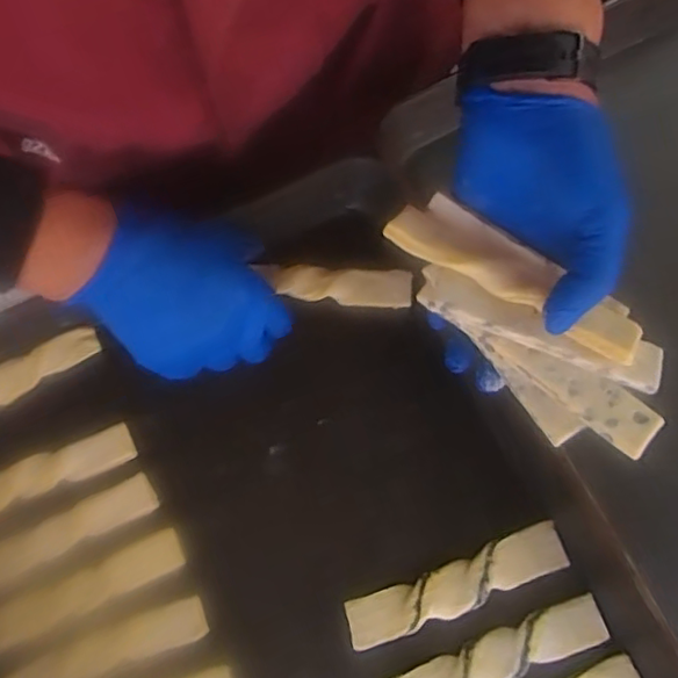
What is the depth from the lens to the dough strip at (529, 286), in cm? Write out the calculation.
Edges: (402, 209), (635, 350)
Actual size across the view ≈ 13.9 cm
Size in the image = √((635 − 402)² + (350 − 209)²) = 272 px
Focal length ≈ 680 px
Depth = focal length × actual size ÷ size in the image = 680 × 13.9 ÷ 272 = 34.8 cm
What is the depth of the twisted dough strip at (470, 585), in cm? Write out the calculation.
Edges: (350, 632), (562, 543)
Actual size across the view ≈ 14.5 cm
Size in the image = √((562 − 350)² + (632 − 543)²) = 230 px
Depth = focal length × actual size ÷ size in the image = 680 × 14.5 ÷ 230 = 42.9 cm
